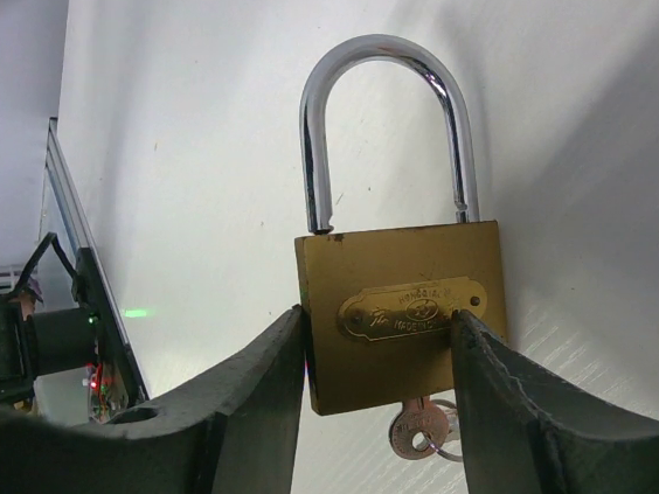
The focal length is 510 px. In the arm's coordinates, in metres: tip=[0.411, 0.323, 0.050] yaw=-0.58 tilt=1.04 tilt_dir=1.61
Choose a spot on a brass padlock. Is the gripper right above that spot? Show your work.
Brass padlock: pixel (403, 314)
Spot straight below the gripper: (378, 318)
Offset right in the picture ≈ 0.003 m
Offset up in the picture ≈ 0.001 m
Picture right, in the arm's axes = (cos(yaw), sin(yaw)) = (cos(-0.58), sin(-0.58)) = (0.836, -0.548)
Picture up, in the arm's axes = (-sin(yaw), cos(yaw)) = (0.548, 0.836)
Move = offset right × picture right + offset up × picture up = 0.003 × (0.836, -0.548) + 0.001 × (0.548, 0.836) = (0.003, -0.001) m
New position = tip + move = (0.411, 0.323) + (0.003, -0.001) = (0.414, 0.322) m
Distance to move = √(0.003² + (-0.001)²) = 0.003 m
Lined up (within 0.02 m)? 0.003 < 0.02, so yes
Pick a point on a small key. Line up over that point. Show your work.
Small key: pixel (420, 430)
Spot straight below the gripper: (378, 318)
Offset right in the picture ≈ -0.001 m
Offset up in the picture ≈ -0.041 m
Picture right, in the arm's axes = (cos(yaw), sin(yaw)) = (cos(-0.58), sin(-0.58)) = (0.836, -0.548)
Picture up, in the arm's axes = (-sin(yaw), cos(yaw)) = (0.548, 0.836)
Move = offset right × picture right + offset up × picture up = -0.001 × (0.836, -0.548) + (-0.041) × (0.548, 0.836) = (-0.023, -0.034) m
New position = tip + move = (0.411, 0.323) + (-0.023, -0.034) = (0.388, 0.289) m
Distance to move = √((-0.023)² + (-0.034)²) = 0.041 m
Lined up before the move (within 0.02 m)? 0.041 ≥ 0.02, so no
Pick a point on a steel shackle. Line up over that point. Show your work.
Steel shackle: pixel (383, 46)
Spot straight below the gripper: (378, 318)
Offset right in the picture ≈ -0.016 m
Offset up in the picture ≈ 0.084 m
Picture right, in the arm's axes = (cos(yaw), sin(yaw)) = (cos(-0.58), sin(-0.58)) = (0.836, -0.548)
Picture up, in the arm's axes = (-sin(yaw), cos(yaw)) = (0.548, 0.836)
Move = offset right × picture right + offset up × picture up = -0.016 × (0.836, -0.548) + 0.084 × (0.548, 0.836) = (0.033, 0.079) m
New position = tip + move = (0.411, 0.323) + (0.033, 0.079) = (0.444, 0.402) m
Distance to move = √(0.033² + 0.079²) = 0.086 m
Lined up before the move (within 0.02 m)? 0.086 ≥ 0.02, so no
